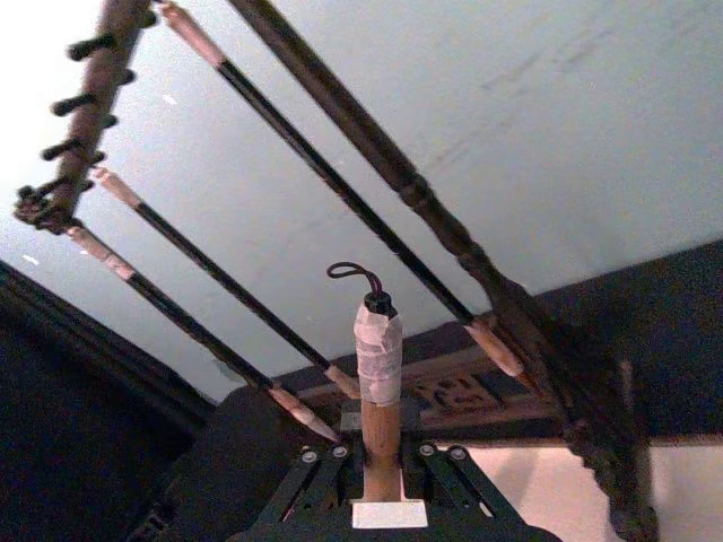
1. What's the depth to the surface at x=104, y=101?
8.7 in
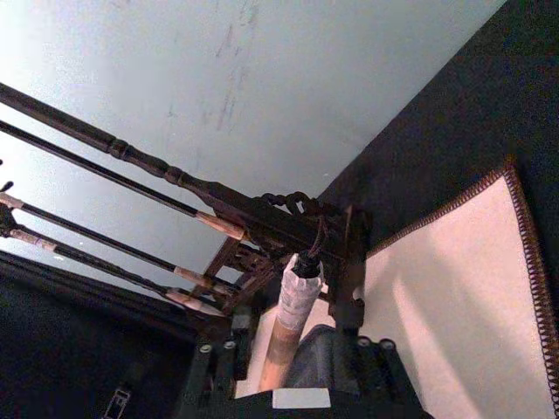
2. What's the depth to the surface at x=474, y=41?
10.3 in
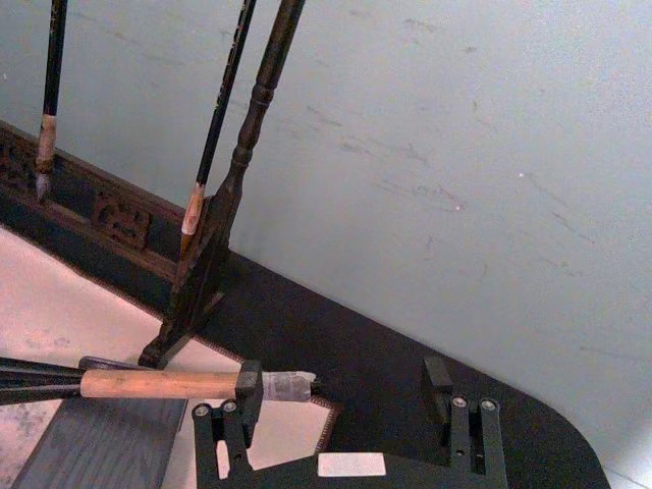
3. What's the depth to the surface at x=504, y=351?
17.0 in
